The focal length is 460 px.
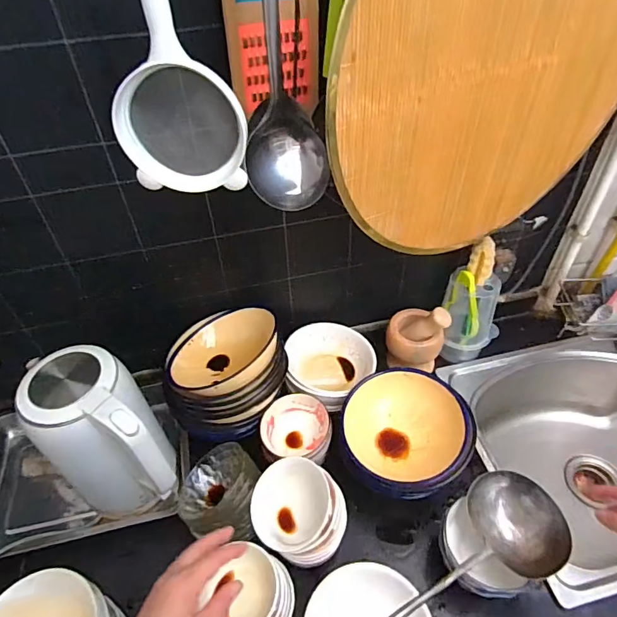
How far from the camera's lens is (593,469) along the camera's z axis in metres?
0.986

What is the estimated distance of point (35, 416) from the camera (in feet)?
1.846

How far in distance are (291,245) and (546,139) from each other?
0.394m

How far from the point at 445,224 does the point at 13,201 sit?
564 mm

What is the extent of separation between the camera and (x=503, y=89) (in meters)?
0.504

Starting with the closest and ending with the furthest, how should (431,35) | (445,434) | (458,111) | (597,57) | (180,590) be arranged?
(180,590) → (431,35) → (458,111) → (597,57) → (445,434)

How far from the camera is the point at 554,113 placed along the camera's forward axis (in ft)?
1.866

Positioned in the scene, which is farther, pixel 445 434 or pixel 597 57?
pixel 445 434

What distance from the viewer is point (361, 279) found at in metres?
0.861

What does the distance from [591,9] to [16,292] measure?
0.822 m

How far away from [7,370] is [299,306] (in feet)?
1.652

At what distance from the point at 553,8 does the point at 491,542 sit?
63.3 centimetres

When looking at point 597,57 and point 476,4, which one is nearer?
point 476,4

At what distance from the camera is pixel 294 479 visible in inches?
25.28

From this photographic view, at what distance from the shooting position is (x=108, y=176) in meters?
0.608

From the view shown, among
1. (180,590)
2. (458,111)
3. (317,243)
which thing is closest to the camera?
(180,590)

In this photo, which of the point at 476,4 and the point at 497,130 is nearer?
the point at 476,4

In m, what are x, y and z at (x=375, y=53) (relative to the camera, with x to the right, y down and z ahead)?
(0.059, -0.227, 0.408)

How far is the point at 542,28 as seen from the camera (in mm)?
477

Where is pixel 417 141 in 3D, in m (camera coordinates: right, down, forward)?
(0.117, -0.180, 0.493)

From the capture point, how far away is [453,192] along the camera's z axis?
1.882ft

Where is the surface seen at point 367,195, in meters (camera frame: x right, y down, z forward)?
(0.066, -0.126, 0.510)

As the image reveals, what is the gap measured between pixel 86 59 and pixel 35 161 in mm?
146
